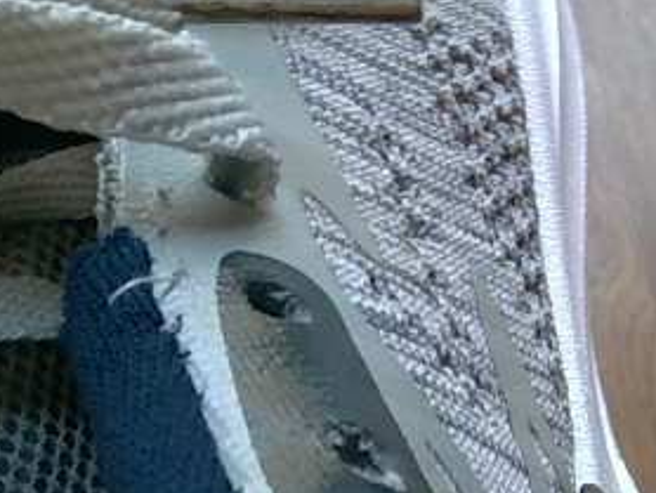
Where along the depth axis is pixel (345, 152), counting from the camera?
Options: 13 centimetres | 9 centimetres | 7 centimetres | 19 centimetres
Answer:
9 centimetres
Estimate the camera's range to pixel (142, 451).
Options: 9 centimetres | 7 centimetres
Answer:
7 centimetres
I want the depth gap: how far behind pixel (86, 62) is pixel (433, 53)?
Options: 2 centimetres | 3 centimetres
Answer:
3 centimetres
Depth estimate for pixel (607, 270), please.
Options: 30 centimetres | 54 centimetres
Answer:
54 centimetres
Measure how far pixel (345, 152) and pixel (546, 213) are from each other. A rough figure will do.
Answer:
3 centimetres
